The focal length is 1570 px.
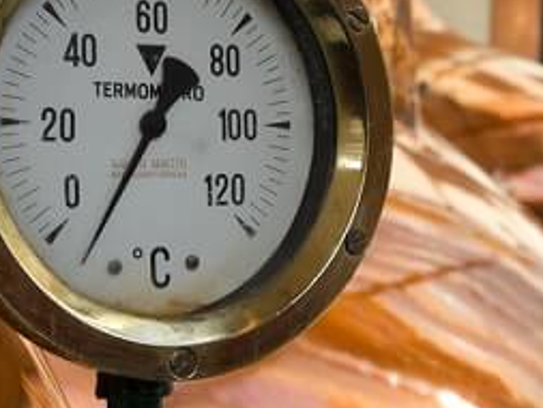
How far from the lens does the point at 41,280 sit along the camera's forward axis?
404mm

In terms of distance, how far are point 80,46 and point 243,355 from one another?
95mm

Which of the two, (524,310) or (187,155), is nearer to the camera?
(187,155)

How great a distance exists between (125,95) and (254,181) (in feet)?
0.15

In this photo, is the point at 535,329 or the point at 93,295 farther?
the point at 535,329

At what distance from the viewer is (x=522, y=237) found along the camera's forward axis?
3.46 ft

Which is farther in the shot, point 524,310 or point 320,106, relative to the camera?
point 524,310

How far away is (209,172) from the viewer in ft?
1.44

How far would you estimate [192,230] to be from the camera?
17.2 inches

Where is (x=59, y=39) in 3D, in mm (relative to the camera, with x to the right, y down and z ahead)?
(-56, -43, 418)

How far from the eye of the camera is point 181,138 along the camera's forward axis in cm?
44

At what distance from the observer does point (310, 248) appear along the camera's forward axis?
1.45 feet

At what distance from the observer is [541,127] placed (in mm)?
2809

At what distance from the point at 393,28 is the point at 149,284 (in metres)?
0.65

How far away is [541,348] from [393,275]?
0.13 meters

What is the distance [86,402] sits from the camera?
671 mm

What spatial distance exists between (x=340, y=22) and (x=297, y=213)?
56 mm

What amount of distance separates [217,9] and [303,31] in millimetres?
27

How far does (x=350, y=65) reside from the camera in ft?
1.47

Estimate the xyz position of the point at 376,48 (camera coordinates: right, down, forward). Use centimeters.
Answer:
(3, -5, 46)

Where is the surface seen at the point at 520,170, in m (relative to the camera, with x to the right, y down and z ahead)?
(0.44, -0.06, 2.74)
